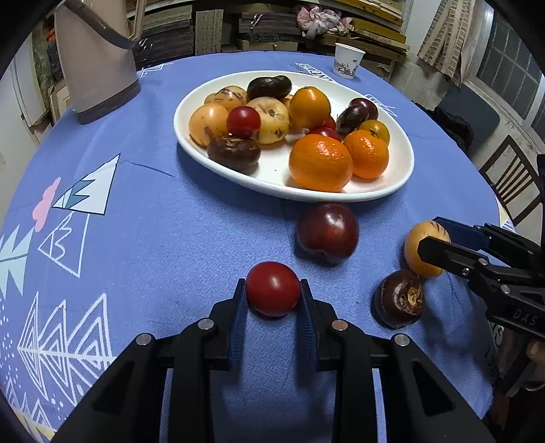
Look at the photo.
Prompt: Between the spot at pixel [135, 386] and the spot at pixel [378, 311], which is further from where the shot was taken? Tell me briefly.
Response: My answer is the spot at pixel [378, 311].

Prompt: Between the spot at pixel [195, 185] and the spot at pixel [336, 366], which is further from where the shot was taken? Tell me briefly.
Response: My answer is the spot at pixel [195, 185].

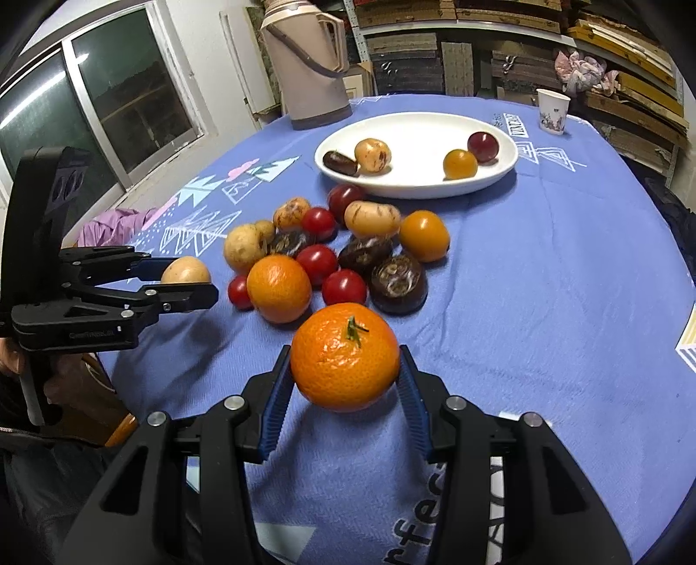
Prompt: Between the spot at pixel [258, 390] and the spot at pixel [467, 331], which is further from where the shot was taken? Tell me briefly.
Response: My answer is the spot at pixel [467, 331].

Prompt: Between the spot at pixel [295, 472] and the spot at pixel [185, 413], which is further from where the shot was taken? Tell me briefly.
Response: My answer is the spot at pixel [185, 413].

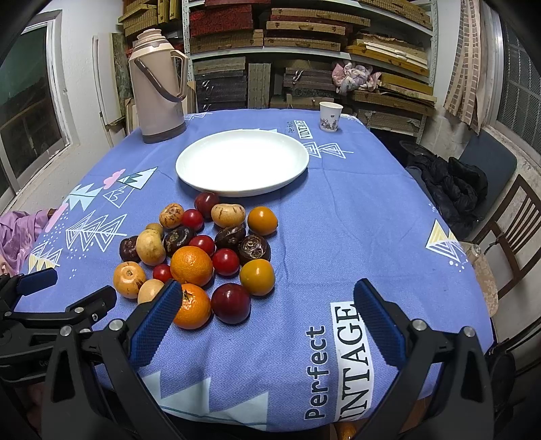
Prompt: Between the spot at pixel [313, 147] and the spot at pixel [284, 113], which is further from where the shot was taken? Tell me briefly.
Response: My answer is the spot at pixel [284, 113].

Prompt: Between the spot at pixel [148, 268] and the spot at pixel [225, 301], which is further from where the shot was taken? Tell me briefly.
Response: My answer is the spot at pixel [148, 268].

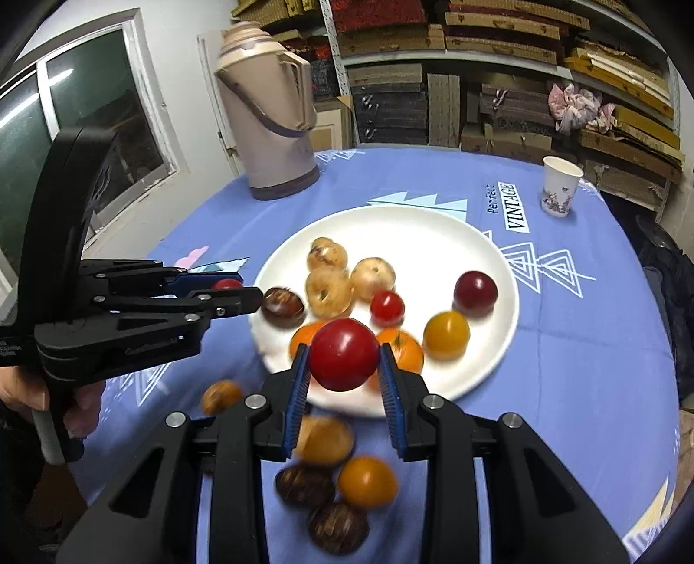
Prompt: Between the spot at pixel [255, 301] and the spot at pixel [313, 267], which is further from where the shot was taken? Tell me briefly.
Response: My answer is the spot at pixel [313, 267].

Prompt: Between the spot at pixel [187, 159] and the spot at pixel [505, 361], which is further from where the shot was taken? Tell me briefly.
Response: My answer is the spot at pixel [187, 159].

